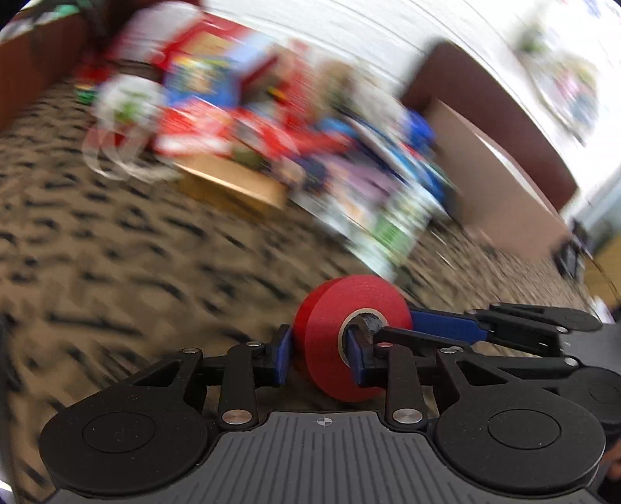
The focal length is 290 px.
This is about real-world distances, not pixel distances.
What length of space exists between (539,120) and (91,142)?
3.010ft

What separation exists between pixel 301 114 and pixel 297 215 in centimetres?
10.2

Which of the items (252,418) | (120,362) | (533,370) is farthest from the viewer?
(120,362)

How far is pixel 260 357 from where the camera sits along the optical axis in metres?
0.099

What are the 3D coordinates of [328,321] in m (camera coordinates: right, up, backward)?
(0.004, -0.029, -0.140)

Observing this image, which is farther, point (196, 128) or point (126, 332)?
point (196, 128)

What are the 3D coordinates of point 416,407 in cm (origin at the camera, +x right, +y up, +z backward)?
(2.4, -3.6, -6.3)

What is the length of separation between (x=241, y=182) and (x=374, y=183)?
0.380 feet

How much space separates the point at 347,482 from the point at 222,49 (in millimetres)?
357

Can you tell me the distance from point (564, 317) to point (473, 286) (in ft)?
0.620

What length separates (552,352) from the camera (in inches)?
4.61

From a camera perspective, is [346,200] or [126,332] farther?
[346,200]

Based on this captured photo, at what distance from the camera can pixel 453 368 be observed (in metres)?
0.079

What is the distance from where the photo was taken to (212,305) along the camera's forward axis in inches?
6.36

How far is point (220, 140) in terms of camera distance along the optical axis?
0.705 ft

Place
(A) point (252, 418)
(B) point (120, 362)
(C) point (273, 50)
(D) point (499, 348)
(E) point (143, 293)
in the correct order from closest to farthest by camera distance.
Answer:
(A) point (252, 418)
(B) point (120, 362)
(E) point (143, 293)
(C) point (273, 50)
(D) point (499, 348)

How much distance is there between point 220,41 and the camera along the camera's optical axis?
0.240m

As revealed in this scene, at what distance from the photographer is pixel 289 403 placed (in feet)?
0.461

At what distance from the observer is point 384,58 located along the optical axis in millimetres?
419

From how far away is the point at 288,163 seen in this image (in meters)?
0.226

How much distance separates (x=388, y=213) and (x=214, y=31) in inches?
11.59

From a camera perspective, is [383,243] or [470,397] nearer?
[470,397]

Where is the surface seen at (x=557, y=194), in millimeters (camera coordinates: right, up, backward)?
(822, 240, -739)
